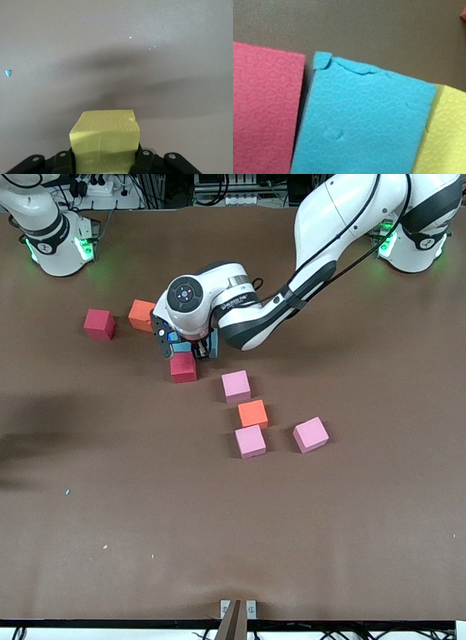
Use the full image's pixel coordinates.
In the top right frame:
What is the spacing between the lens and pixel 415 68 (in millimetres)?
190

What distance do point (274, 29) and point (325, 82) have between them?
2.86 inches

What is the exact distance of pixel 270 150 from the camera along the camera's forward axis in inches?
4.69

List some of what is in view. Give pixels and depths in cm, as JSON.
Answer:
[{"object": "blue block", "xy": [363, 129], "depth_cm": 12.3}]

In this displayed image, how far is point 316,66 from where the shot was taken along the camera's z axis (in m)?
0.117

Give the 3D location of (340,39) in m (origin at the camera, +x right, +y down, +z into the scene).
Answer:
(-0.006, -0.031, 0.179)

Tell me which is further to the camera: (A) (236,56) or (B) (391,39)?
(B) (391,39)

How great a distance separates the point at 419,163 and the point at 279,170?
0.067 metres

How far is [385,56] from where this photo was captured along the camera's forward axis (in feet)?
0.608

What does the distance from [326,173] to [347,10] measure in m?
0.107

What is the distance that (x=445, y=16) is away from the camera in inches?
7.49

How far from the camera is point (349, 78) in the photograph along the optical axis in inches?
4.74

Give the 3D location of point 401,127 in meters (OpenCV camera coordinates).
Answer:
(0.025, 0.020, 0.126)

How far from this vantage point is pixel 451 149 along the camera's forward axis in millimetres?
130

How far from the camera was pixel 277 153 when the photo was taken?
0.120m

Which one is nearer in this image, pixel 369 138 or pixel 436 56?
pixel 369 138

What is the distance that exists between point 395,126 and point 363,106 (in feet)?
0.063

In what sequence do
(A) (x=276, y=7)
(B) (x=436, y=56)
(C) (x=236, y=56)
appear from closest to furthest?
1. (C) (x=236, y=56)
2. (A) (x=276, y=7)
3. (B) (x=436, y=56)
